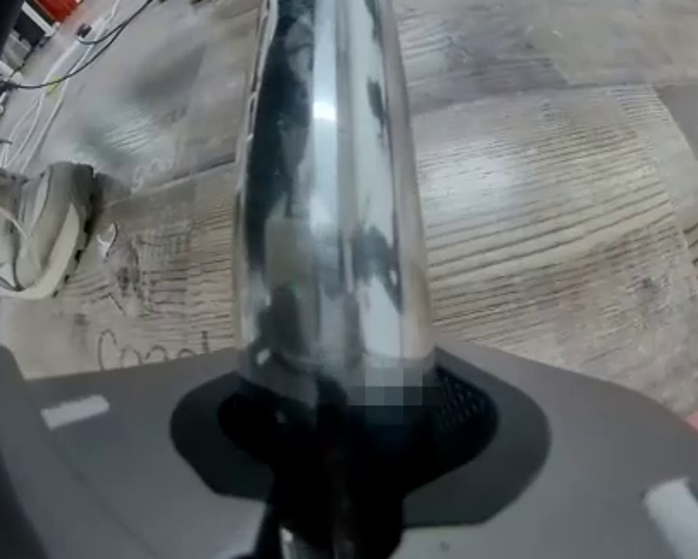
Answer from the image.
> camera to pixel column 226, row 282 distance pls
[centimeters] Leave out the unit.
14.0
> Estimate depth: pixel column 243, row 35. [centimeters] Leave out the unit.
16.0
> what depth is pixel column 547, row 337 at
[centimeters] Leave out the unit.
10.2
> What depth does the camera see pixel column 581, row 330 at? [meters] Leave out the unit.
0.097
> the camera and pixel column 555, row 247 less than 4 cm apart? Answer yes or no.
no
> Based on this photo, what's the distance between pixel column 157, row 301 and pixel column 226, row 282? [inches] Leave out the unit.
2.3
